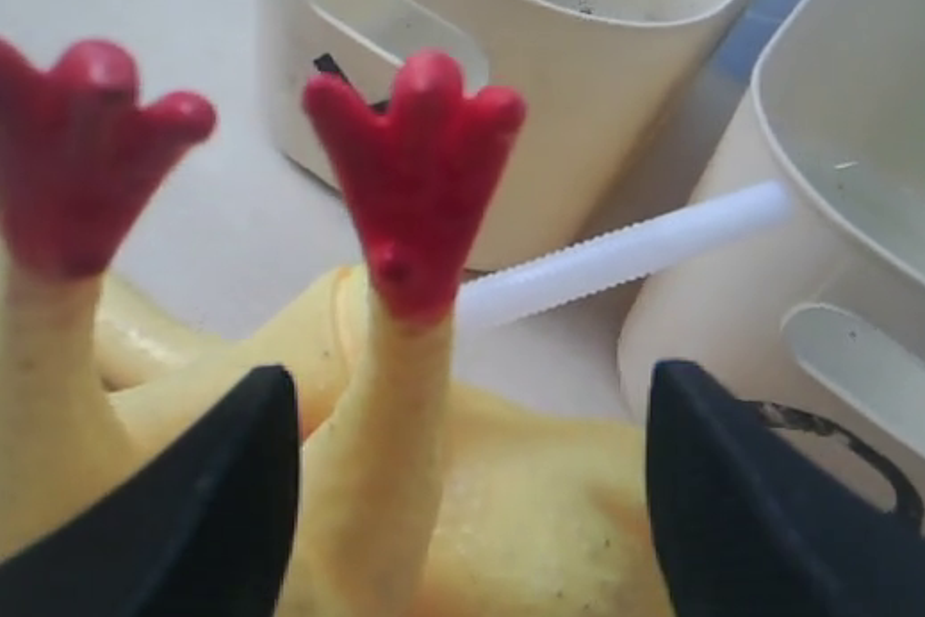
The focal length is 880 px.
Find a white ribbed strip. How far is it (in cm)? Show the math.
Position in the image: (622, 257)
Endpoints: (614, 232), (631, 281)
Size in the image = sqrt((631 - 614)**2 + (281 - 232)**2) = 52 px
Real size ~ 1.2 cm
Depth = focal length * real size / size in the image = 880 * 1.2 / 52 = 20.3 cm
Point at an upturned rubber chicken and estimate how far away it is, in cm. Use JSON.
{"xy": [523, 532], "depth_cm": 20.9}
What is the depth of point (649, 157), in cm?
43.7
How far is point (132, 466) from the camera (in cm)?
15.4
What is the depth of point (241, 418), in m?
0.099
